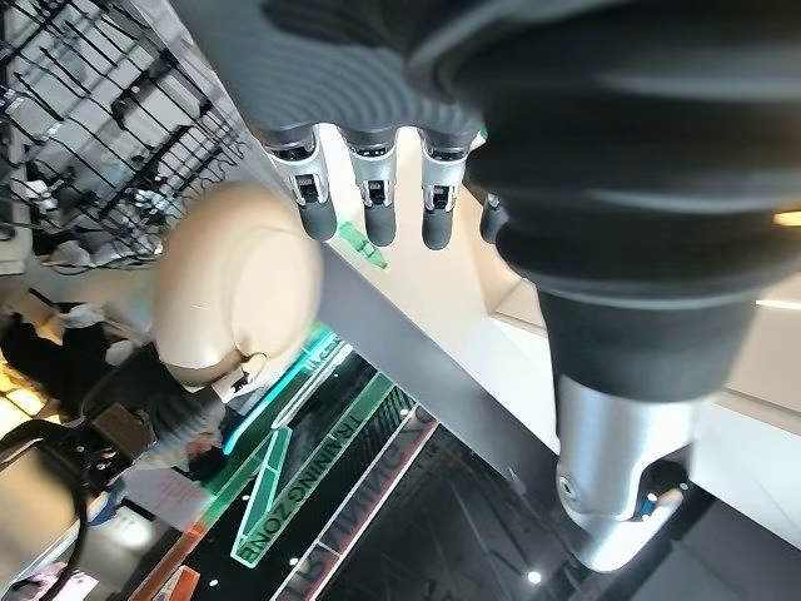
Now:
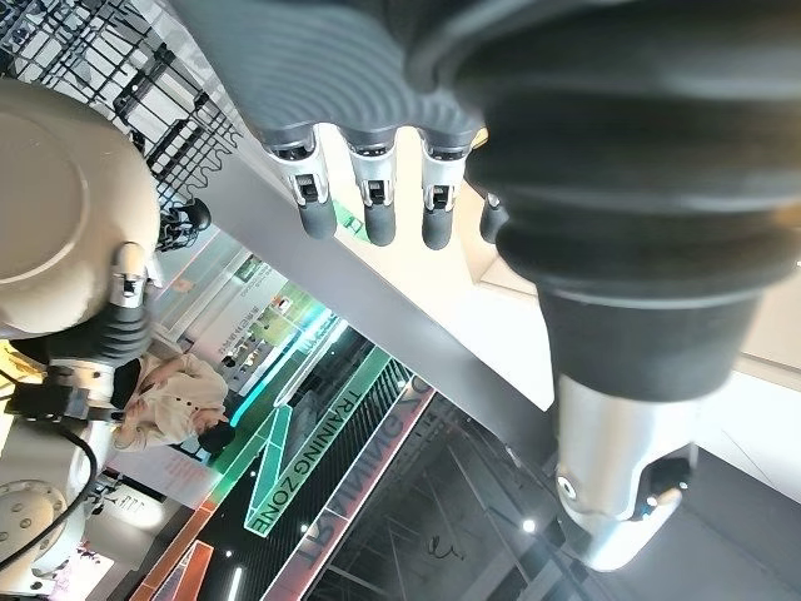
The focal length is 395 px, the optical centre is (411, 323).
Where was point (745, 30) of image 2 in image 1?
on the gripper
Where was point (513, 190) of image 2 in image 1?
on the gripper
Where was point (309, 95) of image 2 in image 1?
on the gripper
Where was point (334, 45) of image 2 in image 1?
moved
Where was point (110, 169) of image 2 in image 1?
moved
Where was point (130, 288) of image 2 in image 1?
moved
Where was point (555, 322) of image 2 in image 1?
on the gripper
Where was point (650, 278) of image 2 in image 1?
on the gripper
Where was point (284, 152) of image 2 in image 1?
on the gripper
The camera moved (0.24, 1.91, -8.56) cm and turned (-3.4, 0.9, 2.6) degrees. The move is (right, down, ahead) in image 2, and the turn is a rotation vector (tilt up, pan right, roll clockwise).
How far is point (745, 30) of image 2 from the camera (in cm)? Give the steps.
Match in image 1: it moves with the camera, so can't triangulate
Depth by eye ≈ 4.1 cm
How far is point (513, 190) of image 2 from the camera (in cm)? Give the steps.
Match in image 1: it moves with the camera, so can't triangulate
Depth by eye ≈ 6.3 cm
